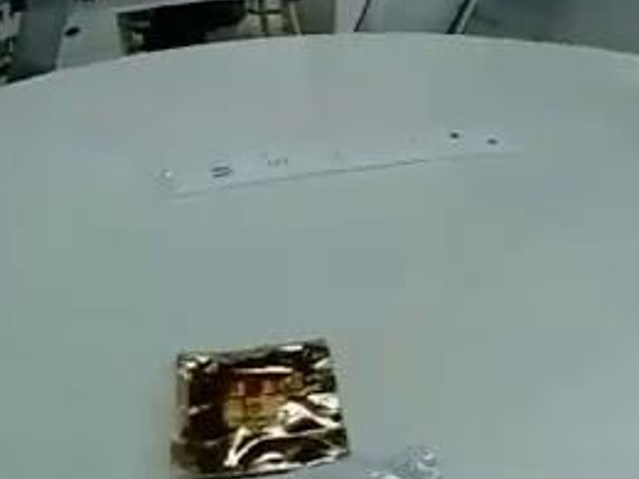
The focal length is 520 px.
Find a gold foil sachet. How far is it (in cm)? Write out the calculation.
Location: (256, 406)
Edge pixels: (181, 418), (337, 402)
Size in the image = sqrt((337 - 181)^2 + (418 - 402)^2) = 157 px
Physical size: about 6.1 cm
Distance = focal length * physical size / size in the image = 520 * 6.1 / 157 = 20.2 cm
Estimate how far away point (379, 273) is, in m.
0.266
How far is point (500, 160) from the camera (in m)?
0.393
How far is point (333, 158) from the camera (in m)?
0.382
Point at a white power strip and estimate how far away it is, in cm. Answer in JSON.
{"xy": [463, 141], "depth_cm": 42.3}
